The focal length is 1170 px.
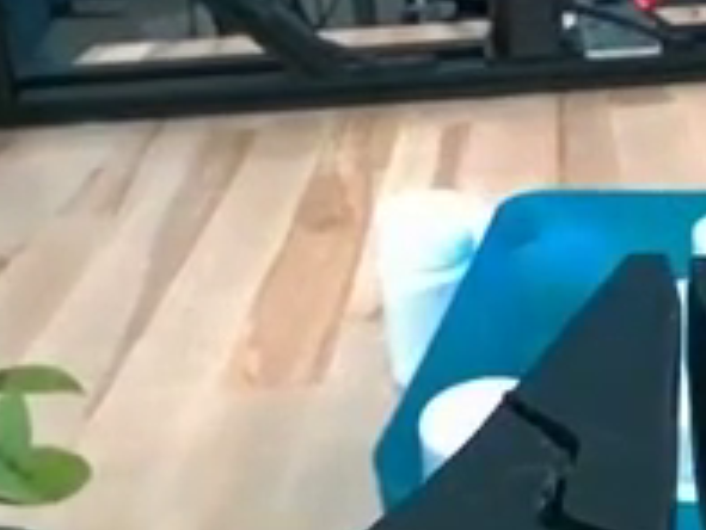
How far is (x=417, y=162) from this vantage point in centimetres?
67.7

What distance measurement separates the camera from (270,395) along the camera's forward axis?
48.2 cm

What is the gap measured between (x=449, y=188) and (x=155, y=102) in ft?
0.828

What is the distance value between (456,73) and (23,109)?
0.287 meters

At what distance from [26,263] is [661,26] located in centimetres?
42.1

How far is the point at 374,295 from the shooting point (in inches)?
21.35

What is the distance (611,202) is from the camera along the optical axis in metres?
0.442

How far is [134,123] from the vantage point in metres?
0.802

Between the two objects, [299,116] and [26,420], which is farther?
[299,116]

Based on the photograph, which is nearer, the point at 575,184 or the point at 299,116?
the point at 575,184

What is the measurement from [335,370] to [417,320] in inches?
2.18

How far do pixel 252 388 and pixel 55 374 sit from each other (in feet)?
0.554

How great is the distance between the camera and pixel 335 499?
1.372 ft

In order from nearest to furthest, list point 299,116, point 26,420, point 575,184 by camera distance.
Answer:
point 26,420, point 575,184, point 299,116

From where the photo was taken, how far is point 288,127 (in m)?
0.761

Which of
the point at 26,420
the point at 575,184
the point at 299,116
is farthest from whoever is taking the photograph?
the point at 299,116

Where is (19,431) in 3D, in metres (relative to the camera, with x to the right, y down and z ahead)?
(-0.073, 0.036, 0.290)

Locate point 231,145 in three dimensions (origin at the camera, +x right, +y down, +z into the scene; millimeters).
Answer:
(-73, -76, 746)

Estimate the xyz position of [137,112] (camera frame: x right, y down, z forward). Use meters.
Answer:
(-0.138, -0.103, 0.805)

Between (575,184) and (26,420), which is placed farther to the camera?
(575,184)

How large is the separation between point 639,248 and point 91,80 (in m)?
0.508

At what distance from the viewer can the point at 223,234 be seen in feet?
2.052

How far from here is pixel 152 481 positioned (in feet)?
1.459
